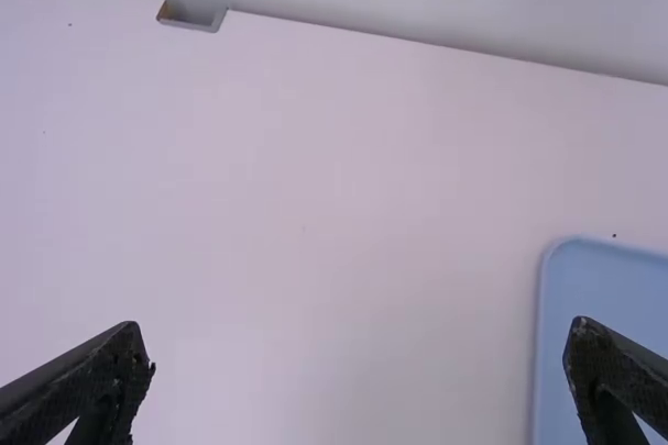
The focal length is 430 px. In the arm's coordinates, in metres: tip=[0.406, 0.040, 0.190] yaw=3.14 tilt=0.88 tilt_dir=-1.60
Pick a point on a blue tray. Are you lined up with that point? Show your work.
Blue tray: at (646, 296)
Where the gripper would land, going straight down: (350, 371)
Offset right in the image ~ 0.226 m
Offset up in the image ~ 0.050 m
Image right, in the arm's axes = (cos(yaw), sin(yaw)) = (cos(3.14), sin(3.14)) = (-1.000, 0.002)
Image up, in the arm's axes = (-sin(yaw), cos(yaw)) = (-0.002, -1.000)
Move = offset right * image right + offset up * image up = 0.226 * (-1.000, 0.002) + 0.050 * (-0.002, -1.000) = (-0.226, -0.050) m
New position = tip + move = (0.406, 0.040) + (-0.226, -0.050) = (0.180, -0.010) m
Length of the move = sqrt((-0.226)**2 + (-0.050)**2) = 0.231 m
Lined up (within 0.02 m)? 0.231 >= 0.02, so no
